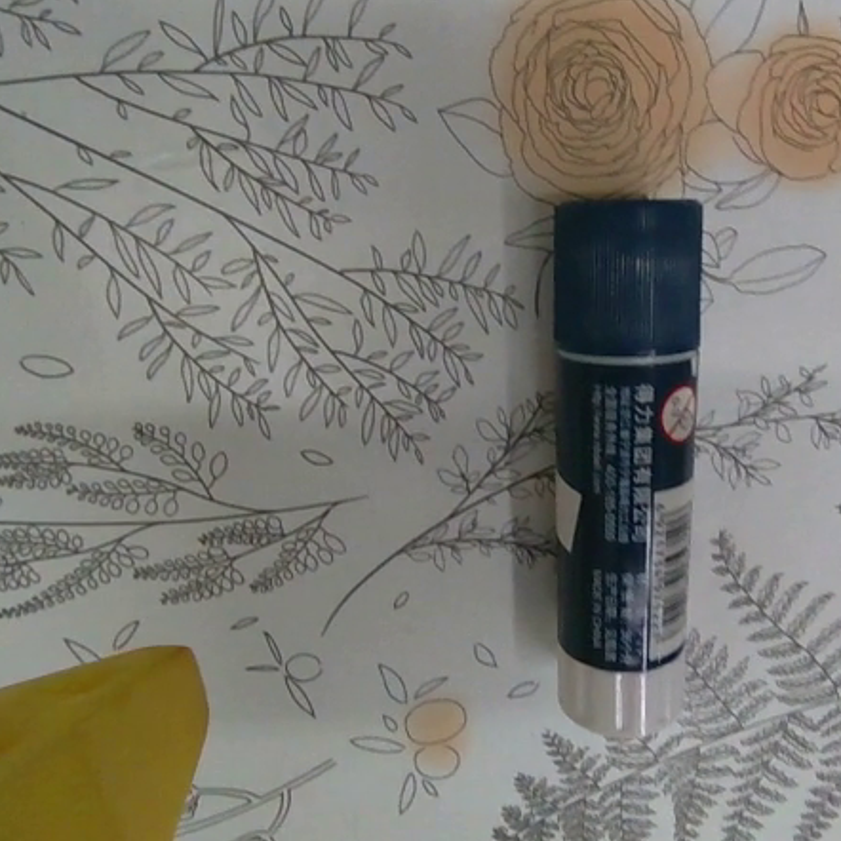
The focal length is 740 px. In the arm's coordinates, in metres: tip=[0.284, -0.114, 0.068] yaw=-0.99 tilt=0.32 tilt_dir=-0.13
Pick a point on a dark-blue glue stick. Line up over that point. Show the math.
Dark-blue glue stick: pixel (626, 265)
Spot straight below the gripper: (484, 521)
Offset right in the image ≈ 0.021 m
Offset up in the image ≈ 0.050 m
Image right, in the arm's axes = (cos(yaw), sin(yaw)) = (cos(-0.99), sin(-0.99)) = (0.549, -0.836)
Image up, in the arm's axes = (-sin(yaw), cos(yaw)) = (0.836, 0.549)
Move = offset right * image right + offset up * image up = 0.021 * (0.549, -0.836) + 0.050 * (0.836, 0.549) = (0.053, 0.010) m
Target = tip + move = (0.284, -0.114) + (0.053, 0.010) = (0.337, -0.104) m
Length of the move = sqrt(0.053^2 + 0.010^2) = 0.054 m
Lined up already (within 0.02 m)? 0.054 >= 0.02, so no
